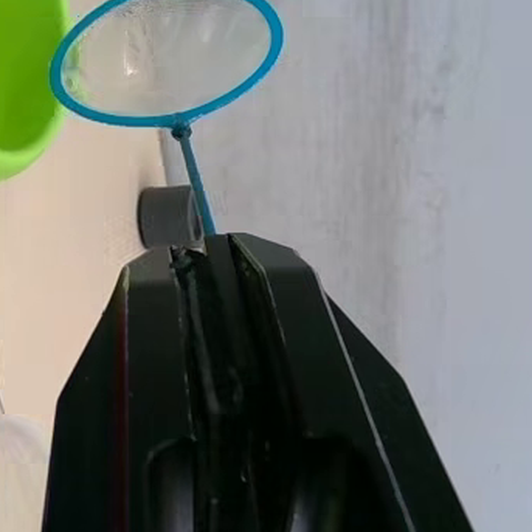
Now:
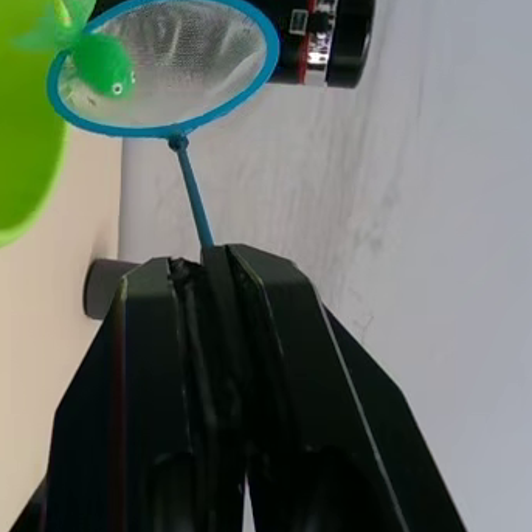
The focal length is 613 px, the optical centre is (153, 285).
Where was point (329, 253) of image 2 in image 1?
[387, 134]
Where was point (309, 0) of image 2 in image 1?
out of view
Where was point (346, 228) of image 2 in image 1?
[402, 103]
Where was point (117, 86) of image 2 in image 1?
moved
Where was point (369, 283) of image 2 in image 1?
[436, 157]
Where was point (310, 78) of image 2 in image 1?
out of view
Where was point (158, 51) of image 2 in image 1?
moved
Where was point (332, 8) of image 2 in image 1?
out of view
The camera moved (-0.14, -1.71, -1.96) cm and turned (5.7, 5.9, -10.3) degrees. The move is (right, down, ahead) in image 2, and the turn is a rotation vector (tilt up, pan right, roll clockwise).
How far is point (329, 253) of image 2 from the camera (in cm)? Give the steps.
Match in image 1: (387, 134)
Lens distortion: small
With the camera's turn undone = (387, 134) rotated by (-5.7, -5.9, 10.3) degrees = (331, 237)
Shift in y = 237 - 253 = -16 px
Pixels from centre = 237 - 285 = -48 px
Depth = (focal length * move down - pixels from centre * move ahead) / shift = (613 * (-1.71) - (-48) * (-1.96)) / (-16) = (-1048.23 - 94.08) / (-16) = -1142.31 / (-16) = 71.4 cm
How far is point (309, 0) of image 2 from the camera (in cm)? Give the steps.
Match in image 1: out of view, so can't triangulate
Depth: about 42.9 cm
